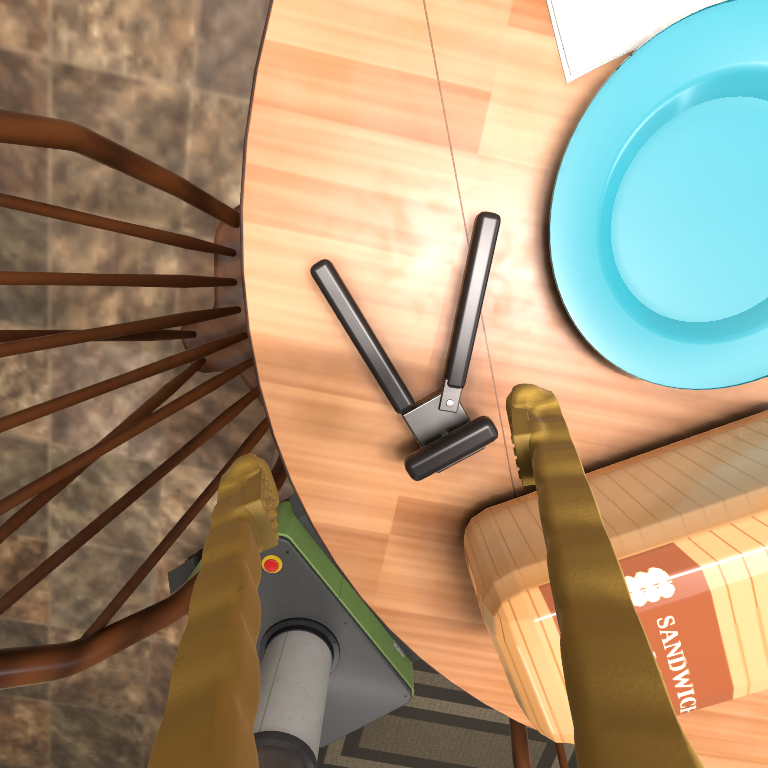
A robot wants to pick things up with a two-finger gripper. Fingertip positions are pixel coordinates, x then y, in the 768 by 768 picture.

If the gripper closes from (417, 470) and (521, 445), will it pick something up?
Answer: No

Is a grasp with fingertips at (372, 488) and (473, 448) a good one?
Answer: No

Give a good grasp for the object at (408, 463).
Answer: [[395, 460], [499, 418]]

